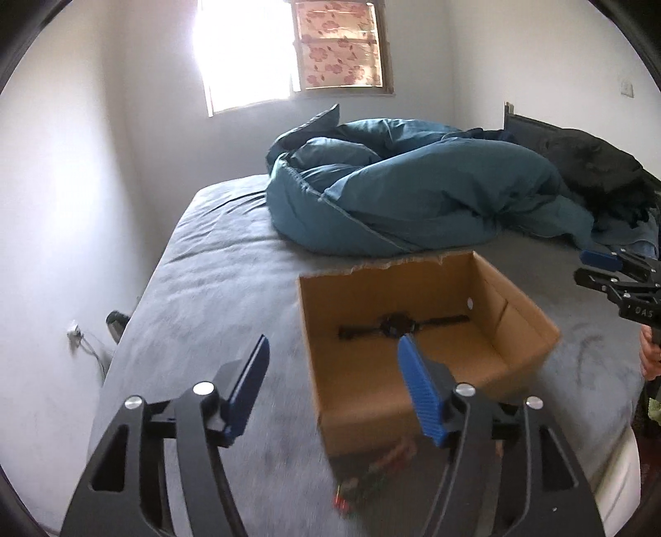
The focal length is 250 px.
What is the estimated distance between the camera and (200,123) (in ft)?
4.609

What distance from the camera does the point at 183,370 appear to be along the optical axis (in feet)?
1.095

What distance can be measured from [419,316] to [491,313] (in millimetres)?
128

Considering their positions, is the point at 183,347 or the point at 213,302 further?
the point at 213,302

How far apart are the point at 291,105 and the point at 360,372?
184.9 cm

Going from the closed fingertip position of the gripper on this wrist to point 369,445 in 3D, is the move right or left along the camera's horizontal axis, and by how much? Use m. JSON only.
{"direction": "right", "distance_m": 0.041}

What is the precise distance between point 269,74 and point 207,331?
186.8 centimetres

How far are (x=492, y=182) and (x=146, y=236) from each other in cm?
208.6

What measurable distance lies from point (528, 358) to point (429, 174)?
46.0 centimetres

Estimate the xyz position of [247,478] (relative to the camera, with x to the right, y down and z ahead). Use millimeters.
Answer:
(-93, 223, 207)

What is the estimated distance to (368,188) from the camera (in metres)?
0.561

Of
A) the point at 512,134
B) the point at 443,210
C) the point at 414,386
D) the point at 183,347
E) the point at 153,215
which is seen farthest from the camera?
the point at 153,215

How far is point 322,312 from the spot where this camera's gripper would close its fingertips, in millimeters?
260

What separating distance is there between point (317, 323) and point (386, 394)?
155 mm

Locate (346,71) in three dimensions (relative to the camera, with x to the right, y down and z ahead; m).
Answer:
(0.117, -1.596, 1.475)

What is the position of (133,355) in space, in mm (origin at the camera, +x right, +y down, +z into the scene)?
(-369, 143, 353)

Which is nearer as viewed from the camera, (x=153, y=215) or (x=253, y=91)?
(x=253, y=91)

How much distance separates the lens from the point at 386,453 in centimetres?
23.4

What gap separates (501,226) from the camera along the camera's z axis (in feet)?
2.294

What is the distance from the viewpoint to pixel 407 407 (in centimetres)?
18.3

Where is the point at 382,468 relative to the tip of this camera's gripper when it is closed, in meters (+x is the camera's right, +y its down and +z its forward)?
(0.057, 0.174, 0.088)

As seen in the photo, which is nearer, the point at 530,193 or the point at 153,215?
the point at 530,193

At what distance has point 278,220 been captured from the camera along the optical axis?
0.698 m

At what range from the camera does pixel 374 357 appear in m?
0.362

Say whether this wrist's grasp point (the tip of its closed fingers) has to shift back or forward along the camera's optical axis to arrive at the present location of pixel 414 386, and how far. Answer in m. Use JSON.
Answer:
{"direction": "back", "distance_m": 0.040}

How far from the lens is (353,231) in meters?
0.571

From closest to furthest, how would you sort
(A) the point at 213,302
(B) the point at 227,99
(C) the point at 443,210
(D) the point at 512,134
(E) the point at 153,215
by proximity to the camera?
(A) the point at 213,302
(C) the point at 443,210
(D) the point at 512,134
(B) the point at 227,99
(E) the point at 153,215
